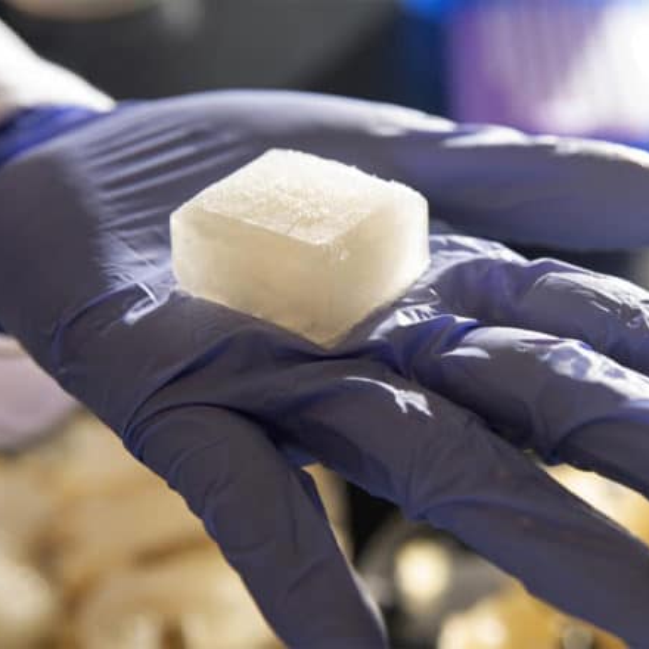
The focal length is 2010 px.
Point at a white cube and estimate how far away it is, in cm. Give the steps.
Location: (301, 244)
Endpoints: (171, 241), (428, 247)
Apparent span = √((428 - 171)² + (247 - 241)²) = 257 px
True span ≈ 4.7 cm
Distance = focal length × true span / apparent span = 2010 × 4.7 / 257 = 36.8 cm
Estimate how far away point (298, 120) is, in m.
0.420
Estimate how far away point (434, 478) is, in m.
0.335
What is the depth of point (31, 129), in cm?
43.1
